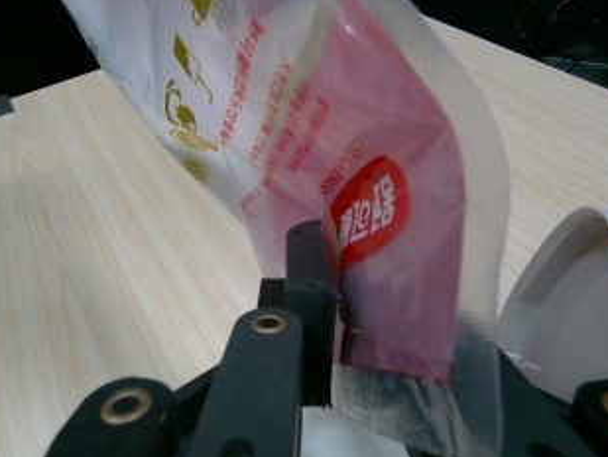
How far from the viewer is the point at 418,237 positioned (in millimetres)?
68

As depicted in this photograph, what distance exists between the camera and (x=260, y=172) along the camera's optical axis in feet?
0.482

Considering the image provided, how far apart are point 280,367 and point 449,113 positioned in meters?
0.045

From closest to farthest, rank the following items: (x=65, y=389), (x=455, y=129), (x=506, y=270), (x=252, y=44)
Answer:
(x=455, y=129)
(x=252, y=44)
(x=65, y=389)
(x=506, y=270)

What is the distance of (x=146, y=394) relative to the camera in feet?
0.199

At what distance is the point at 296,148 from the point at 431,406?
7.1 centimetres

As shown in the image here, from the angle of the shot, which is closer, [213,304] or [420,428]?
[420,428]

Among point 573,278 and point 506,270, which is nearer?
point 573,278

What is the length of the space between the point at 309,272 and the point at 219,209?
27.2 cm

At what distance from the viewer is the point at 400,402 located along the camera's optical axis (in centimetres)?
7.3

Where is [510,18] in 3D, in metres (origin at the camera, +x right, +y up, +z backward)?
(0.683, 0.693, -1.418)

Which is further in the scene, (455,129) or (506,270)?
(506,270)

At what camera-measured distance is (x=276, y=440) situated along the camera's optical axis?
51 mm

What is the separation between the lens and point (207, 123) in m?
0.162

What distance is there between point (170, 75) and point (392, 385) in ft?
0.459

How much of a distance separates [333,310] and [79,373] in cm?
24.0

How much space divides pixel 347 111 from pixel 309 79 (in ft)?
0.041

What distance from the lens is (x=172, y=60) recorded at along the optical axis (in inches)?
6.20

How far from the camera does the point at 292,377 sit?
0.062 metres

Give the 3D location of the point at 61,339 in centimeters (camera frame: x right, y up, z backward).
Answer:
(-16.0, -7.3, -27.8)

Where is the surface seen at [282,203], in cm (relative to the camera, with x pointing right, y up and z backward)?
(-0.7, 0.8, -14.4)

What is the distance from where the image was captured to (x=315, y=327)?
0.085m

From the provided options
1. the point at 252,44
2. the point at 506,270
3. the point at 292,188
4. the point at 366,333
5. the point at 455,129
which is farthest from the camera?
the point at 506,270
